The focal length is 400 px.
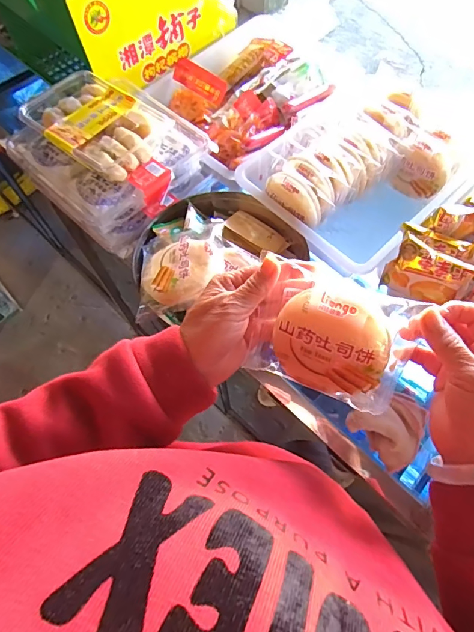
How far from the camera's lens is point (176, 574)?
17.0 centimetres

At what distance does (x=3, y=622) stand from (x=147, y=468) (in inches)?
3.25

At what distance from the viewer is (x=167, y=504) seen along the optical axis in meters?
0.204

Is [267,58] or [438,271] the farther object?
[267,58]

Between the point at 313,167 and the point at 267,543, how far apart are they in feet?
1.535

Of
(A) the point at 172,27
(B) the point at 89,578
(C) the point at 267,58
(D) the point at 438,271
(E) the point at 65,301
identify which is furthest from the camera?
(E) the point at 65,301

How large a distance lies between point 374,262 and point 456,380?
0.879ft

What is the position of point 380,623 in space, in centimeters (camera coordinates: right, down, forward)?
(6.8, 14.5, 19.2)

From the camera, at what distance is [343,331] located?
11.86 inches

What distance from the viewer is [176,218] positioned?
0.565 meters

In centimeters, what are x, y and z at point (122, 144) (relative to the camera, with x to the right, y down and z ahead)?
(-14.1, -21.4, 49.8)

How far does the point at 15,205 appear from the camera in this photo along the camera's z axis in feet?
5.206

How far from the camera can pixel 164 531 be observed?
18.7cm

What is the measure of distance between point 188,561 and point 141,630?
0.097 feet

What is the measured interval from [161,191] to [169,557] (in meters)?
0.461

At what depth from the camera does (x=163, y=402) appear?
304 millimetres

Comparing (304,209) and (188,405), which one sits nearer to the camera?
(188,405)

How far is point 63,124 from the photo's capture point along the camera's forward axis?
20.05 inches

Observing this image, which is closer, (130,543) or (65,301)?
(130,543)

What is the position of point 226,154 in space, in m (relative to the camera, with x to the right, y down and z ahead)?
(-0.017, -0.258, 0.628)

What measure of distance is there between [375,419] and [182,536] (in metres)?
0.331

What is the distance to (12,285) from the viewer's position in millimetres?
1458

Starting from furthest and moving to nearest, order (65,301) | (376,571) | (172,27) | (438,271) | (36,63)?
(65,301) > (36,63) > (172,27) > (438,271) > (376,571)
